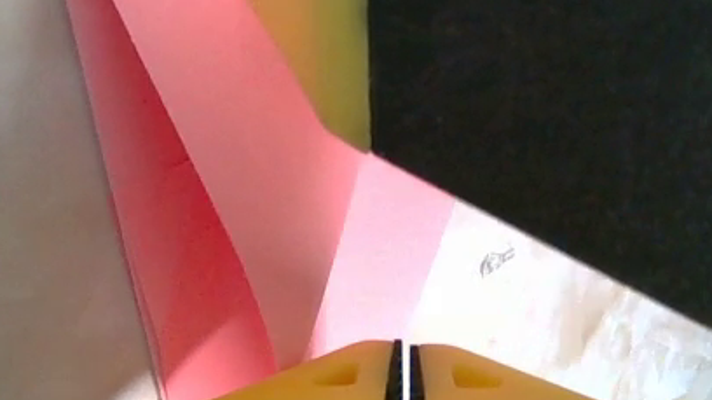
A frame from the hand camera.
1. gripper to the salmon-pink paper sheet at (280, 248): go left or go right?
left
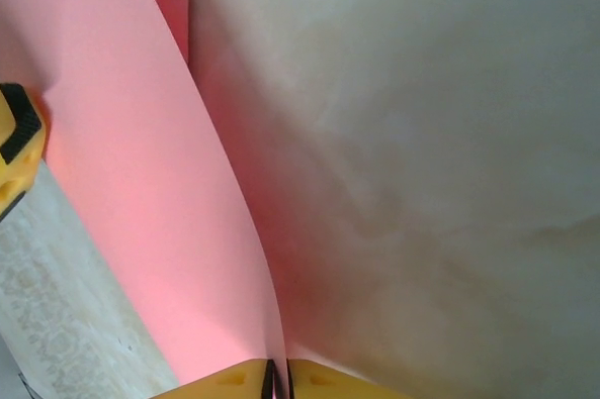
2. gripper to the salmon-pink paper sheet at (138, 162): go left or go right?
left
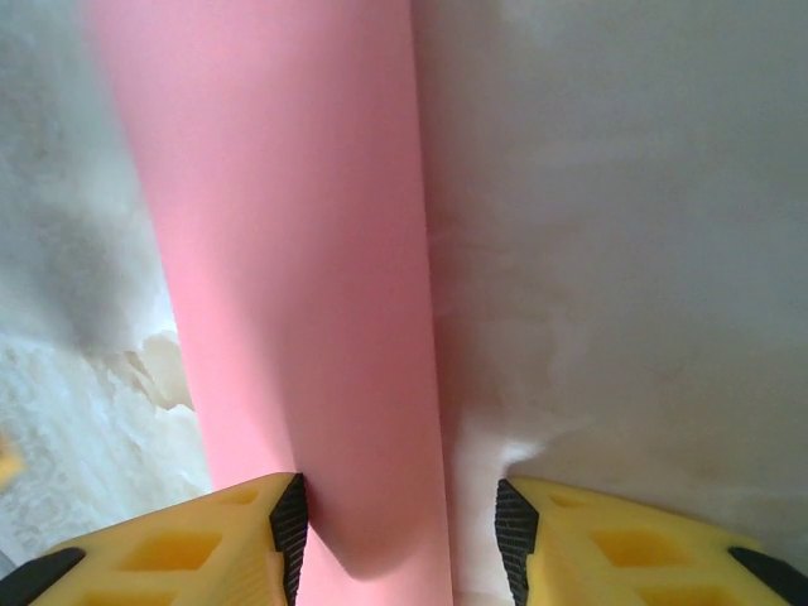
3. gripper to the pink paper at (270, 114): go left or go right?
left
